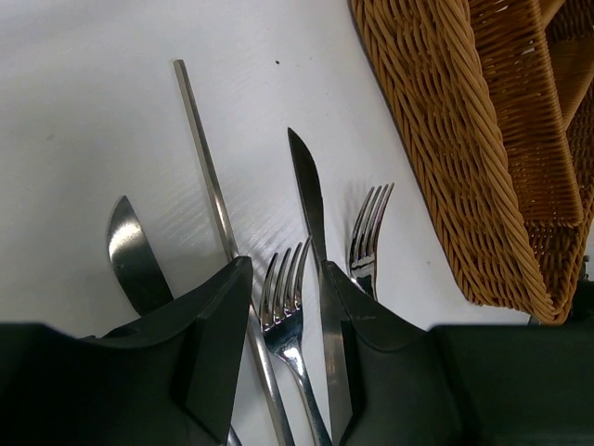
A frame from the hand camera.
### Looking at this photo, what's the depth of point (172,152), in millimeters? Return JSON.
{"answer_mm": 141}

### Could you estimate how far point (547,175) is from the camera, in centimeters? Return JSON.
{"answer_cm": 31.0}

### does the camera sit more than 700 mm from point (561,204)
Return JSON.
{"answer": false}

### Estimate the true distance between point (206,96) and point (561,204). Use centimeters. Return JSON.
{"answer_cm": 31.9}

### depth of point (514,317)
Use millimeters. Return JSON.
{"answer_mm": 373}

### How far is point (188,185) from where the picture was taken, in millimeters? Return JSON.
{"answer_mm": 145}

